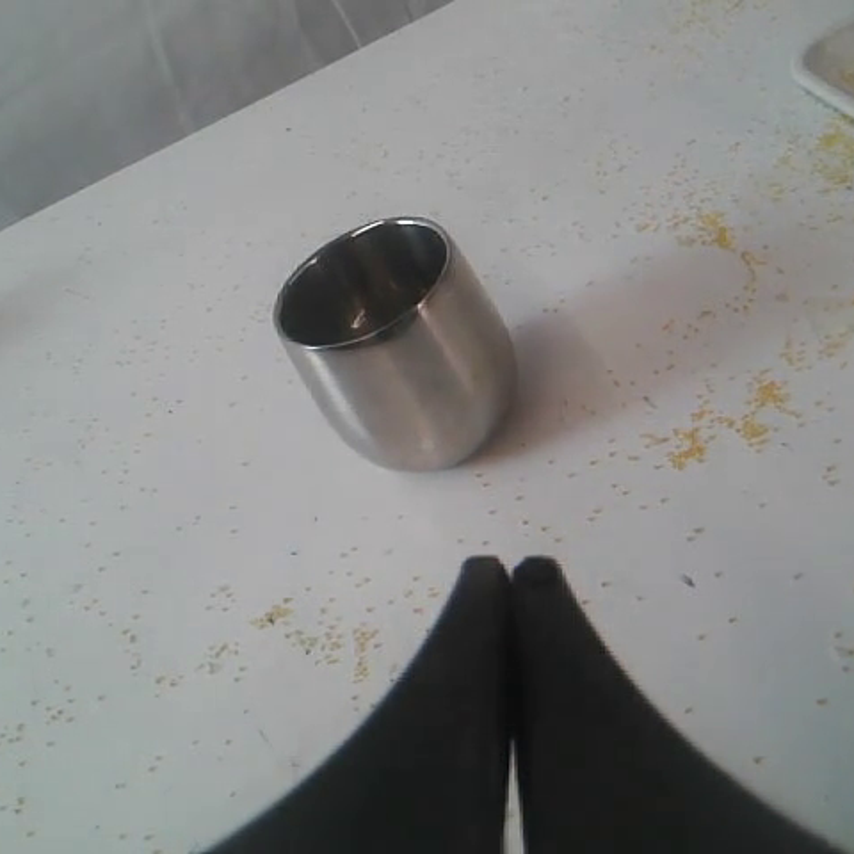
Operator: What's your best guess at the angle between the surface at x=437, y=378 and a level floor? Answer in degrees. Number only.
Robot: 88
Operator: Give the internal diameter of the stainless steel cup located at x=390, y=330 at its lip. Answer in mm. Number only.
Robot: 61
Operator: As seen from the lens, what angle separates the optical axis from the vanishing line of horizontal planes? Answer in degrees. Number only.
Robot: 41
